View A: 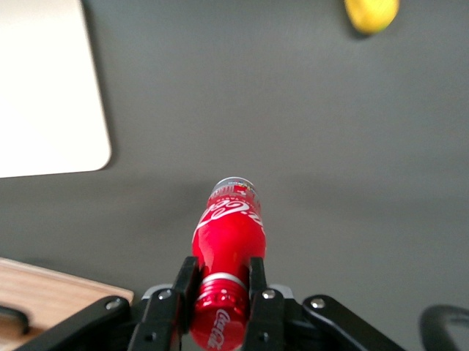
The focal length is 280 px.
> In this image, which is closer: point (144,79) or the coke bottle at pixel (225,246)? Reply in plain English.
The closer one is the coke bottle at pixel (225,246).
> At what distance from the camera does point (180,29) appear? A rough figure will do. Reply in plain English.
I'd estimate 40 cm.
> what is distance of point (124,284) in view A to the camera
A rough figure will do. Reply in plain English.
Somewhere near 50 cm.
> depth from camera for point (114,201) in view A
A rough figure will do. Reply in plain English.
Roughly 46 cm.
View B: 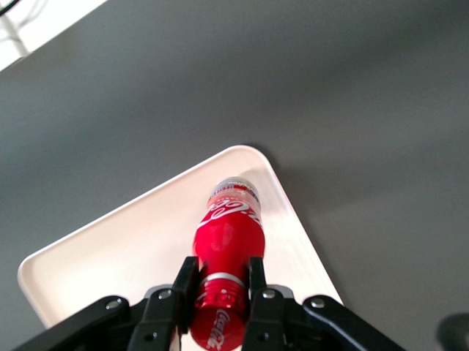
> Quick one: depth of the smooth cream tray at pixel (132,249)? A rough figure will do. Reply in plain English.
The camera is 35 cm from the smooth cream tray at pixel (132,249).
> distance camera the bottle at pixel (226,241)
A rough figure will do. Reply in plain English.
It's roughly 15 cm from the lens.
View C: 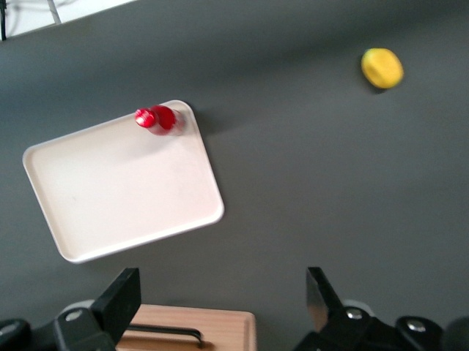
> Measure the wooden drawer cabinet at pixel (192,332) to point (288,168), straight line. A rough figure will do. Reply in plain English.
Around 37 cm.
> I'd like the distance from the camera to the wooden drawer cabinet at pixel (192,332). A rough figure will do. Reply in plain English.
51 cm from the camera.
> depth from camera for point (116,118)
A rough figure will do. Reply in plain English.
58 cm or so.
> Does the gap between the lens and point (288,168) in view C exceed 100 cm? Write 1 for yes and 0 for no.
0
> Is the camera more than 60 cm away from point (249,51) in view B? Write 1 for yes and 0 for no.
0
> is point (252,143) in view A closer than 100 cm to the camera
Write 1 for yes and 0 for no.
1
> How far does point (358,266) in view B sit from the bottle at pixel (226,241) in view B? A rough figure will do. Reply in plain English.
approx 23 cm
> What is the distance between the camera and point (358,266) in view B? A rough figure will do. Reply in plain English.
Roughly 32 cm.
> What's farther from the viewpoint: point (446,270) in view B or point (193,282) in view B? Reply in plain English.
Looks like point (446,270) in view B.
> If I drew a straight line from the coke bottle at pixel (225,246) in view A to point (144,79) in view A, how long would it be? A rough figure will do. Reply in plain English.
Around 35 cm, point to point.
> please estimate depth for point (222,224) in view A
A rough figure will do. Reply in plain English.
That's 16 cm.
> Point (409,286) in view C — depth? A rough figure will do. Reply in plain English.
It's about 63 cm away.
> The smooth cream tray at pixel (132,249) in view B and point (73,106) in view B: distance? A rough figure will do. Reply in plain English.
Around 19 cm, point to point.
